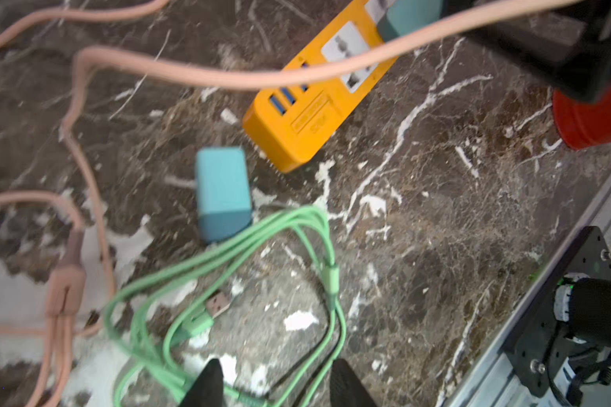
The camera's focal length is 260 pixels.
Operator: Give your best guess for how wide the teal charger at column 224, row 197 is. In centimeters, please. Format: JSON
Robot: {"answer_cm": 2.7}
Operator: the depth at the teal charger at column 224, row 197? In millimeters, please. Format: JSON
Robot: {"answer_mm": 138}
